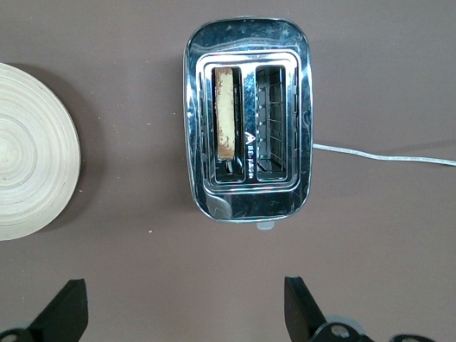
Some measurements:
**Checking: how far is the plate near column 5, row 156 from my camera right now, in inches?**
22.4 inches from the camera.

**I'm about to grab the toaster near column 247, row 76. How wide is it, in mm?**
It measures about 154 millimeters.

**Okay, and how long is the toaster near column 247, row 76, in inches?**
Somewhere around 9.7 inches.

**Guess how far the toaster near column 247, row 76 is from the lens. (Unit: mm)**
I'd say 393 millimeters.

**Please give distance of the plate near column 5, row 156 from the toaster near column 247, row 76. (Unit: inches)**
About 17.3 inches, straight-line.

